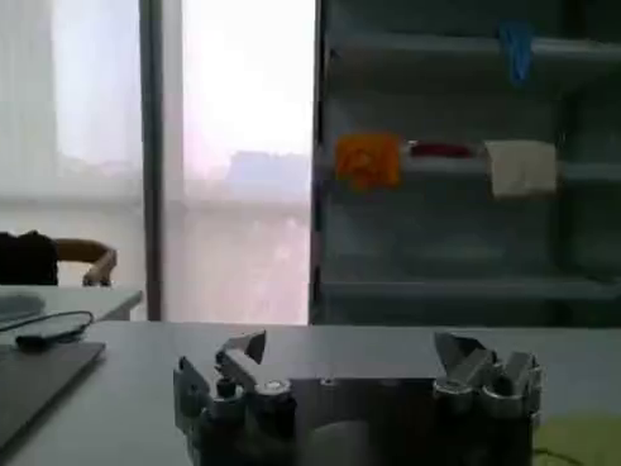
Identify whichever of the surface at (419, 165) and the surface at (66, 270) lies farther from the camera.

The surface at (66, 270).

Looking at this photo, is the surface at (435, 122) farther from the camera than the surface at (75, 118)?

No.

Estimate the distance from the camera to the surface at (468, 212). I need it in metres.

1.56m.

